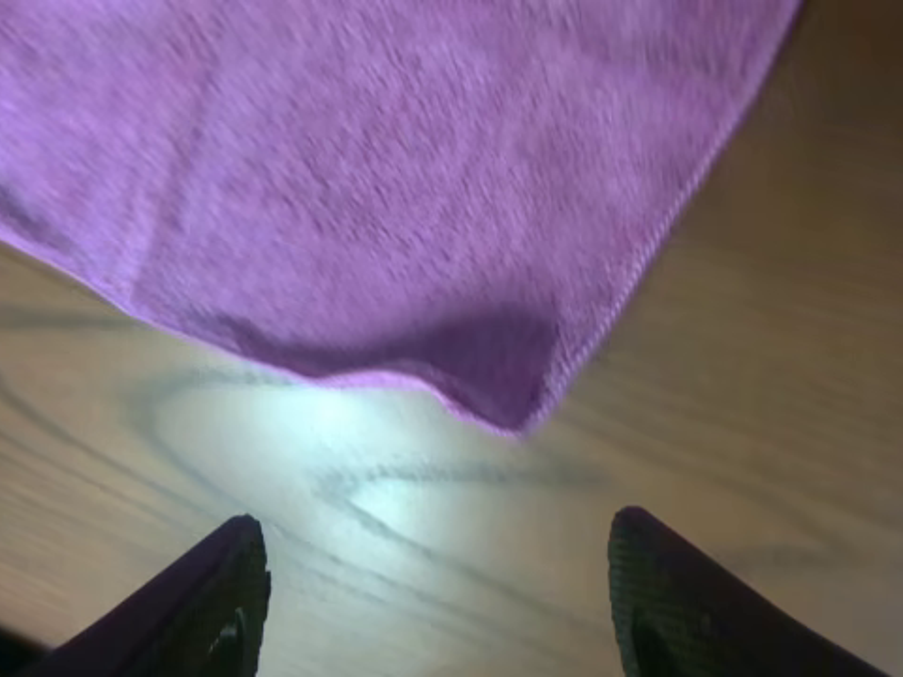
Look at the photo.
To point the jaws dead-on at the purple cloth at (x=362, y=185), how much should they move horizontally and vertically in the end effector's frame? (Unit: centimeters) The gripper should go 2.4 centimeters to the left and 2.9 centimeters up.
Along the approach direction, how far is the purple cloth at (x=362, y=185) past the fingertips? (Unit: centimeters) The purple cloth at (x=362, y=185) is 14.9 centimeters ahead.
